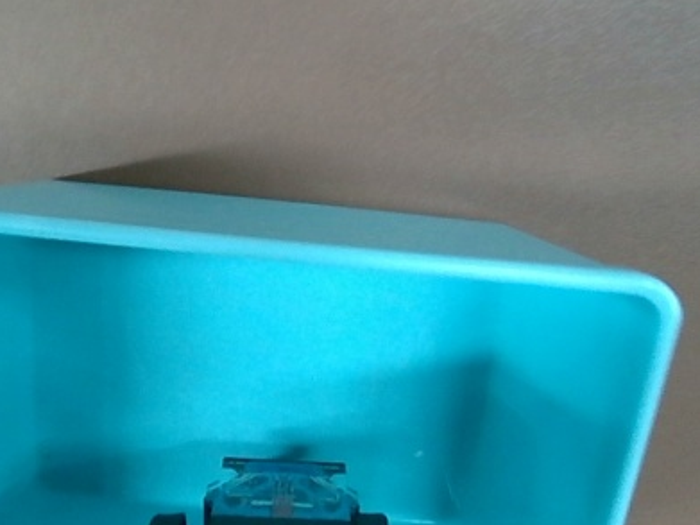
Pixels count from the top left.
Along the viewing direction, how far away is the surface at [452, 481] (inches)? 7.8 inches
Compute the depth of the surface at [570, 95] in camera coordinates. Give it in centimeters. 17.5 centimeters
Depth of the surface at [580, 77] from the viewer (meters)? 0.174 meters
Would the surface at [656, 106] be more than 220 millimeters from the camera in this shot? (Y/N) N
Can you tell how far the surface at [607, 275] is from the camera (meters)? 0.119 meters
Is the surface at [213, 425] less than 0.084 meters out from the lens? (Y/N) N
